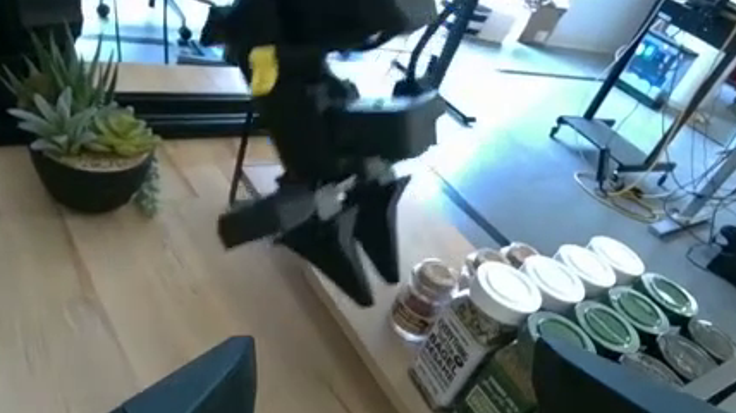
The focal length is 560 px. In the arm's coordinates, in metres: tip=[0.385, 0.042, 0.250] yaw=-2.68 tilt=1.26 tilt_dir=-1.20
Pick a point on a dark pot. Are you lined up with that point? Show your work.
Dark pot: pixel (88, 191)
Going straight down, the gripper lands: below the image
Error right in the image ≈ -0.175 m
Error up in the image ≈ 0.333 m
Image right, in the arm's axes = (cos(yaw), sin(yaw)) = (cos(-2.68), sin(-2.68)) = (-0.895, -0.445)
Image up, in the arm's axes = (-sin(yaw), cos(yaw)) = (0.445, -0.895)
Move = error right × image right + error up × image up = -0.175 × (-0.895, -0.445) + 0.333 × (0.445, -0.895) = (0.305, -0.220) m
Target = tip + move = (0.385, 0.042) + (0.305, -0.220) = (0.690, -0.178) m
Distance to move = √(0.305² + (-0.220)²) = 0.376 m
Lined up (within 0.02 m)? 0.376 ≥ 0.02, so no
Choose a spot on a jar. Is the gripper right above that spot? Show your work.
Jar: pixel (425, 295)
Going straight down, the gripper lands: below the image
Error right in the image ≈ 0.108 m
Error up in the image ≈ 0.251 m
Image right, in the arm's axes = (cos(yaw), sin(yaw)) = (cos(-2.68), sin(-2.68)) = (-0.895, -0.445)
Image up, in the arm's axes = (-sin(yaw), cos(yaw)) = (0.445, -0.895)
Move = error right × image right + error up × image up = 0.108 × (-0.895, -0.445) + 0.251 × (0.445, -0.895) = (0.015, -0.273) m
Target = tip + move = (0.385, 0.042) + (0.015, -0.273) = (0.400, -0.231) m
Distance to move = √(0.015² + (-0.273)²) = 0.273 m
Lined up (within 0.02 m)? 0.273 ≥ 0.02, so no
